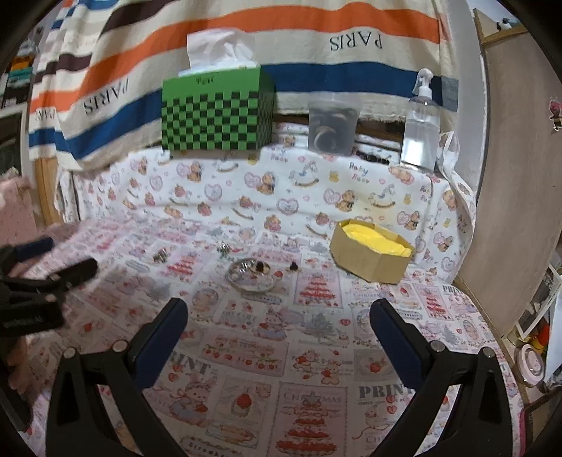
**how far between the surface at x=317, y=59 and the surface at x=440, y=130
Round it.**
11 inches

**Determine the distance from the surface at x=387, y=367 to the surface at x=229, y=83. Round it.**
15 inches

**Distance, the surface at x=341, y=358 to the surface at x=449, y=131? Round it.**
16 inches

**What depth does the camera see the surface at x=229, y=83 at? Round it.**
10 inches

**What depth does the camera see the surface at x=317, y=59 at? Round it.**
12 inches

